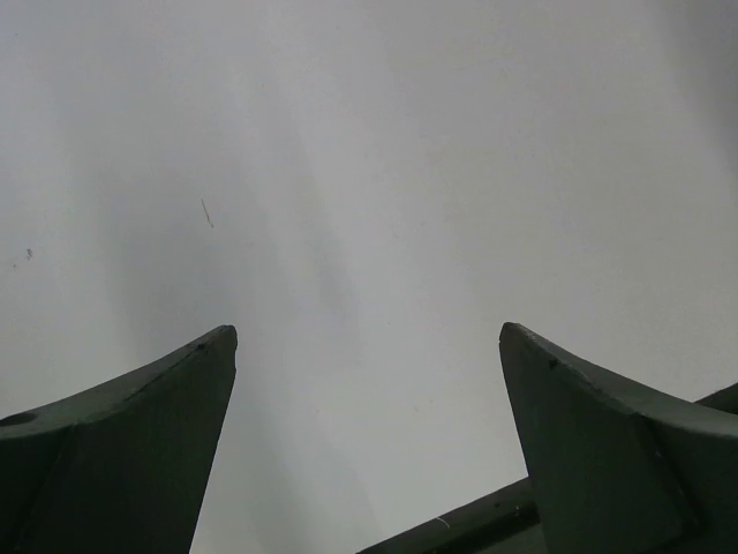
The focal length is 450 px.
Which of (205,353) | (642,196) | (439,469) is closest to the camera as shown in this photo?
(205,353)

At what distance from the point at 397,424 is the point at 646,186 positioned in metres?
0.334

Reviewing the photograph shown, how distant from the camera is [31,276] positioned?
35.1 centimetres

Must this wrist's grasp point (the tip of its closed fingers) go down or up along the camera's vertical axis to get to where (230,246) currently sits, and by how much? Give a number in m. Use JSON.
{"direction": "up", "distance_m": 0.046}

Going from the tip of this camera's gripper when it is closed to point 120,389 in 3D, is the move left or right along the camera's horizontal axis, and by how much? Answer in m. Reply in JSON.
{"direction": "left", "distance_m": 0.050}

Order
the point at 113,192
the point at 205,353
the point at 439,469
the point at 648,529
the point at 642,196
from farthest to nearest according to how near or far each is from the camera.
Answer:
the point at 642,196 > the point at 439,469 > the point at 113,192 > the point at 205,353 > the point at 648,529

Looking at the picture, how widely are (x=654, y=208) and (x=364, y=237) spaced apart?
0.954ft

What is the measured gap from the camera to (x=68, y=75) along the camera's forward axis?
36.0 cm

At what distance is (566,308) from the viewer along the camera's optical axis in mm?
422

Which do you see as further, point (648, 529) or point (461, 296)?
point (461, 296)

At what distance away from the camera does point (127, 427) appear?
83 mm

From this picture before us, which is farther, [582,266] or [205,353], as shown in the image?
[582,266]

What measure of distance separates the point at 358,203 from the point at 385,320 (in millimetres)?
105

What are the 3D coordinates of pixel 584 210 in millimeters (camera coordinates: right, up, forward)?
(202, 67, 429)

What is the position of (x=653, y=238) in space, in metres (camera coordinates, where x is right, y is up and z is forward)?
(0.276, 0.042, 0.440)

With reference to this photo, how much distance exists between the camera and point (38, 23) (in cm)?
35.8

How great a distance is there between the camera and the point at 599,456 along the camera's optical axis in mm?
86

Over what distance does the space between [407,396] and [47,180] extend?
344 mm

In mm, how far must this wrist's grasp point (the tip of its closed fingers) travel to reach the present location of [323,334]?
241

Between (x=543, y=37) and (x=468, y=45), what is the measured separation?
0.256ft

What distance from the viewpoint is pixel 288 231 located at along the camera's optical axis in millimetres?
385

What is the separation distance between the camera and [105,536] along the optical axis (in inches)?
3.09

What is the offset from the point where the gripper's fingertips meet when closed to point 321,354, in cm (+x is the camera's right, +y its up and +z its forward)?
(-4.2, -4.6, 23.5)

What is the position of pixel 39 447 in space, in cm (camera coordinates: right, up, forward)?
(-4.6, -2.3, 6.1)

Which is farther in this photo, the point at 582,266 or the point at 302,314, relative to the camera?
the point at 582,266

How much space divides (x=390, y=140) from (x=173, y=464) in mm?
350

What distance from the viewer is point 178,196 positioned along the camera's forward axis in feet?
1.218
